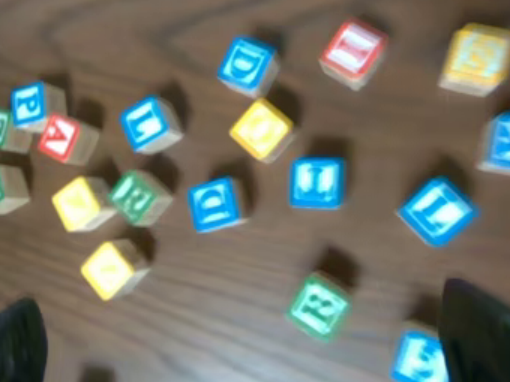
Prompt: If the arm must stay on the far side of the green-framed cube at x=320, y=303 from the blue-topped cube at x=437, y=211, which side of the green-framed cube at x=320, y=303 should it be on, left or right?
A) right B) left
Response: B)

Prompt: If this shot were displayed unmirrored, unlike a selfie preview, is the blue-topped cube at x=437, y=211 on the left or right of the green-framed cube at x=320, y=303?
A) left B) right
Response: B)

